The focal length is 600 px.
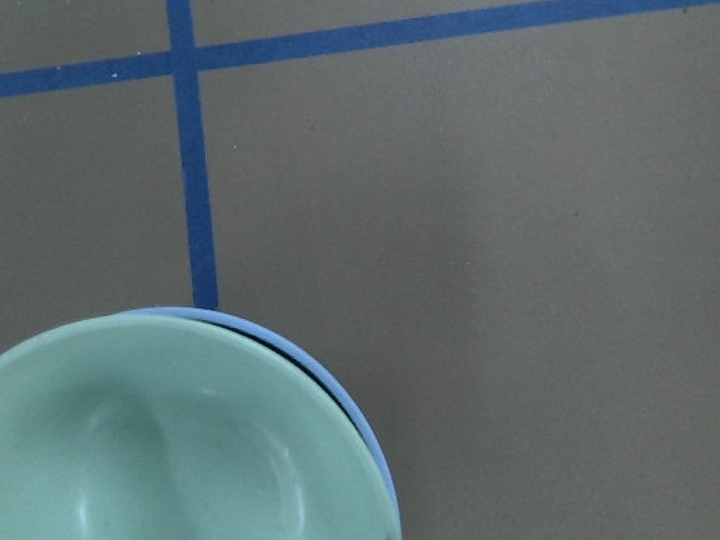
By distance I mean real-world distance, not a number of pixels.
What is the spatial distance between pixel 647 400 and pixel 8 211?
0.857 ft

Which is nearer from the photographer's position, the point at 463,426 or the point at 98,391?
the point at 98,391

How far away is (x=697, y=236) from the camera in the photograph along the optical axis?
0.760 feet

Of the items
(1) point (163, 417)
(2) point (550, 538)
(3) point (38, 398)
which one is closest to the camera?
(3) point (38, 398)

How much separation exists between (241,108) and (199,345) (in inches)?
4.09

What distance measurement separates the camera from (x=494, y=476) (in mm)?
230

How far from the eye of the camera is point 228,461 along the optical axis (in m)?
0.204

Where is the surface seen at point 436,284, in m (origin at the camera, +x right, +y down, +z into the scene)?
(0.029, 0.005, 0.234)

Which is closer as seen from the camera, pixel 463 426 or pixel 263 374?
pixel 263 374

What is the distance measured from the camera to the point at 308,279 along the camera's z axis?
0.770 feet

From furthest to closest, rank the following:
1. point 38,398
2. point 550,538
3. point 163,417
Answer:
point 550,538 → point 163,417 → point 38,398

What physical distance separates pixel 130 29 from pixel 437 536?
0.234 meters

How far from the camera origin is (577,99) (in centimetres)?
23.5

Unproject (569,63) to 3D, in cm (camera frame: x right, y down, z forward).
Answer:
(8.2, -8.1, 23.5)

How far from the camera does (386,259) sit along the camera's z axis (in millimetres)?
234

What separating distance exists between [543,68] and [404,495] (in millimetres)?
174

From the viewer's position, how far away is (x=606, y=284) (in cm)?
23.2

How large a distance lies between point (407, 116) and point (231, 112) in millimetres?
70

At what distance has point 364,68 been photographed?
237 mm

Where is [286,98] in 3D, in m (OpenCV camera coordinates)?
(-0.029, -0.069, 0.238)

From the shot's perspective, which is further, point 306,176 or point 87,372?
point 306,176

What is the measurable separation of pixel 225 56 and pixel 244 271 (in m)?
0.087

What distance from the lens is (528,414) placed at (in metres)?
0.231
